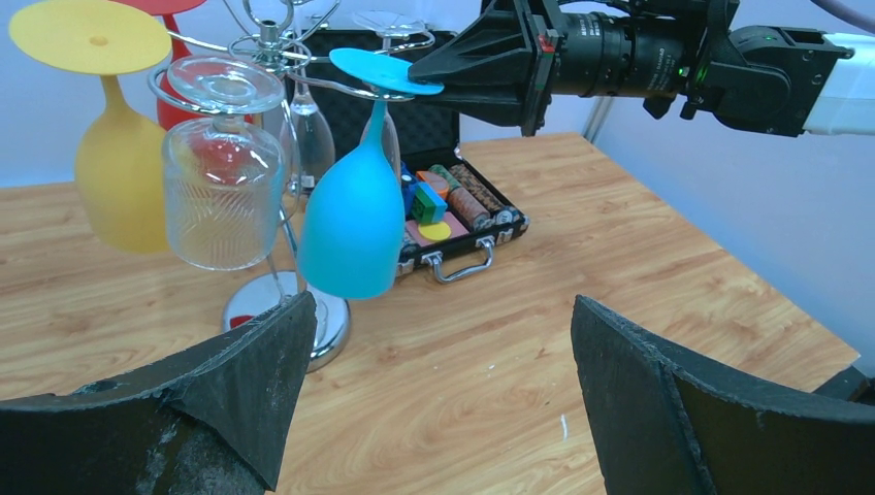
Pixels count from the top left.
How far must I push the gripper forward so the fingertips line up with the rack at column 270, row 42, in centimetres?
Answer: approx. 23.0 centimetres
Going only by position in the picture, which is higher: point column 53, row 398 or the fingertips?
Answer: the fingertips
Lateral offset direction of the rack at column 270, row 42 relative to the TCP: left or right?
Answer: left
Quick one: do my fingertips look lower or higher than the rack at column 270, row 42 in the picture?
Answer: lower
